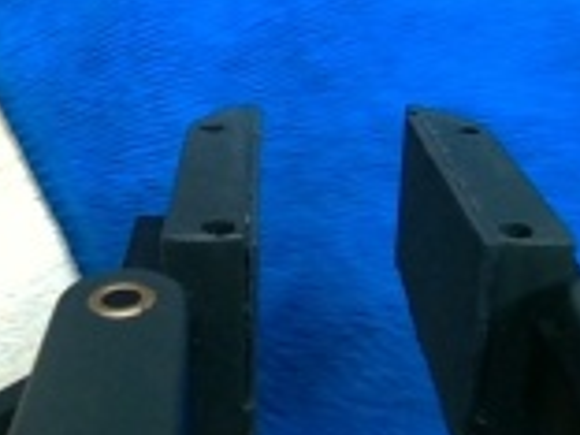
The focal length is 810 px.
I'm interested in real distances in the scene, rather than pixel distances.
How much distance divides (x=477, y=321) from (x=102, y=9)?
0.10 metres

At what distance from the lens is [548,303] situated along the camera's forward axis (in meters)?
0.08

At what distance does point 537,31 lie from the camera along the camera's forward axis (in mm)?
160

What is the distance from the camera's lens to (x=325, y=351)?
0.380ft

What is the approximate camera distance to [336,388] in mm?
112

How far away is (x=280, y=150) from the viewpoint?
0.475 feet

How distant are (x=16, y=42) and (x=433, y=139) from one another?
0.294 ft

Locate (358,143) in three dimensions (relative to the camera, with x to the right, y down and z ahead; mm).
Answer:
(12, -14, 146)

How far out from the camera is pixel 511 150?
14.9 cm

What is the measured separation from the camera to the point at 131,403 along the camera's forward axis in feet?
0.20

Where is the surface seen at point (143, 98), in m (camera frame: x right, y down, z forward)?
(-0.027, -0.022, 0.146)

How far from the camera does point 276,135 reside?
146 millimetres

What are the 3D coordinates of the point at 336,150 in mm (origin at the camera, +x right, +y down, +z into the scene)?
(8, -12, 145)

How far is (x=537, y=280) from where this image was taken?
77 millimetres

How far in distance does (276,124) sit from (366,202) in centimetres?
2.5
